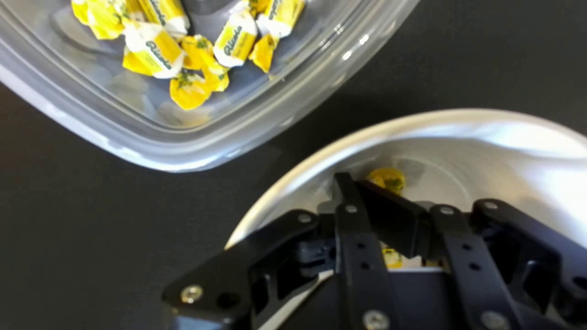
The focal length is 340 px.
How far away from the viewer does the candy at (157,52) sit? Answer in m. The camera is 0.144 meters from the candy at (157,52).
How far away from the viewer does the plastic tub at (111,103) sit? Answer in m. The camera is 0.128 meters from the plastic tub at (111,103).
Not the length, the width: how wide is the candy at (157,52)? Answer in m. Something like 0.017 meters.
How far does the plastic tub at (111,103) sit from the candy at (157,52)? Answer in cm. It comes to 3.2 centimeters.
